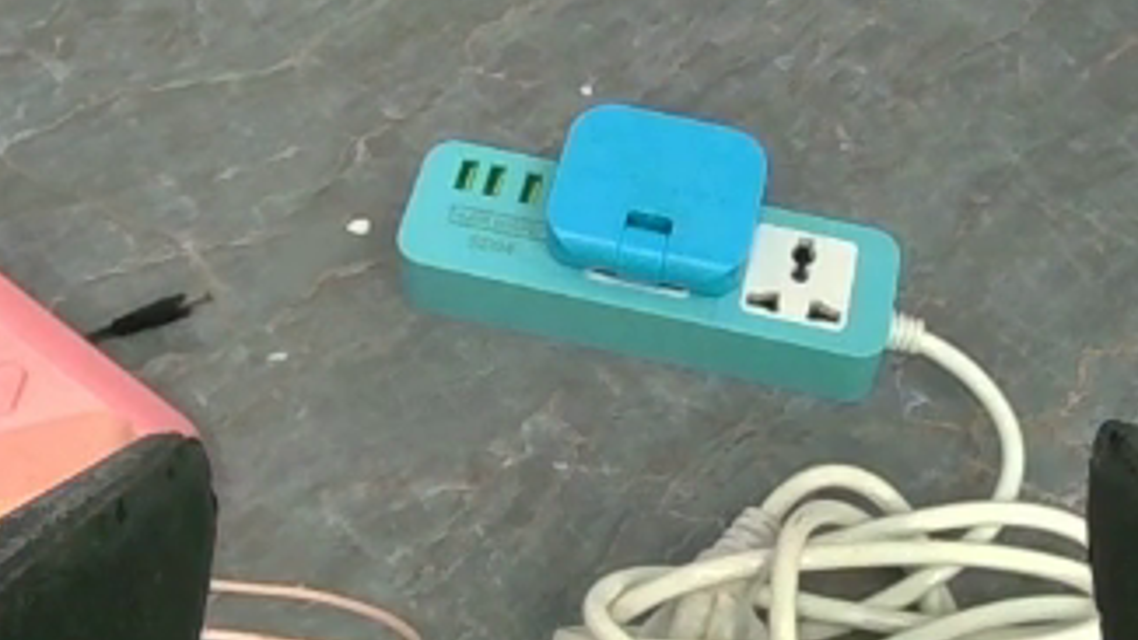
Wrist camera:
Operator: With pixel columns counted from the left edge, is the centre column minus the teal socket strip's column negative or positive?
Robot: Negative
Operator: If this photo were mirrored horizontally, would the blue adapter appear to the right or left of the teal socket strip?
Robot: Right
